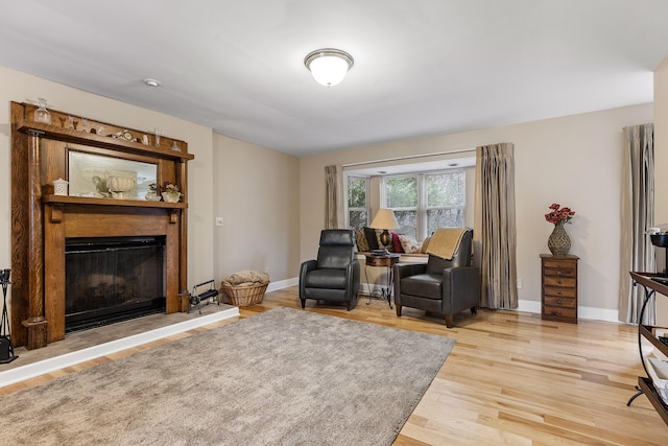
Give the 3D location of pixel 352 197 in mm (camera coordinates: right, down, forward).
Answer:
(339, -465, 5812)

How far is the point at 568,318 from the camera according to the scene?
3484mm

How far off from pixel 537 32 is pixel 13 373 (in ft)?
14.2

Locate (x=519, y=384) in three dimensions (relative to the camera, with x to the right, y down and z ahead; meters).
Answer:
(1.26, 1.10, 2.14)

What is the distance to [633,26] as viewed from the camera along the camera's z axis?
2.04 m

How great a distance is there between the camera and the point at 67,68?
8.53 ft

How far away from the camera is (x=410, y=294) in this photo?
11.9ft

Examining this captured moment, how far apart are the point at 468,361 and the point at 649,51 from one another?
271 cm

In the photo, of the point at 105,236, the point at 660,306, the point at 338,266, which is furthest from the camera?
the point at 338,266

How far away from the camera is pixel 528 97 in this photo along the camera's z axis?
126 inches

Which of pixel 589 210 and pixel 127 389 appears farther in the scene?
pixel 589 210

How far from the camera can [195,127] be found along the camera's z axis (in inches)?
158

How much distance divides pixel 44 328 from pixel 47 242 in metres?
0.71

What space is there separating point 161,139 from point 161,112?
12.5 inches

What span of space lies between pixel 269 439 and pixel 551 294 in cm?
343

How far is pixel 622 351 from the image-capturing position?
106 inches

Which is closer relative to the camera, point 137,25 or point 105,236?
point 137,25

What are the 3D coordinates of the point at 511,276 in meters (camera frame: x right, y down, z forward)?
(2.27, 0.68, 3.99)

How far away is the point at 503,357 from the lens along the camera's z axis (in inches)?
101

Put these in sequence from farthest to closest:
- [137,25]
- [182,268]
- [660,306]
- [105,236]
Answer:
[182,268] > [105,236] > [660,306] > [137,25]

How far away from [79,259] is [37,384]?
1207 mm

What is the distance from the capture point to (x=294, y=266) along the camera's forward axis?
587cm
